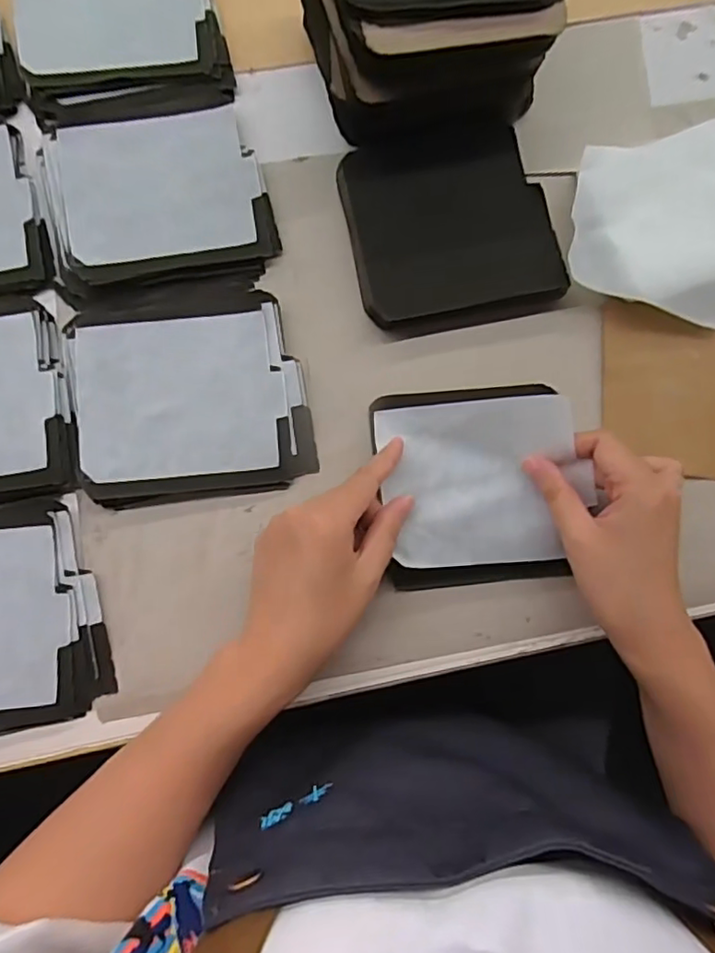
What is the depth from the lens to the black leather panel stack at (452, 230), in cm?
42.1
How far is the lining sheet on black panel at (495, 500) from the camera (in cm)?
37.8
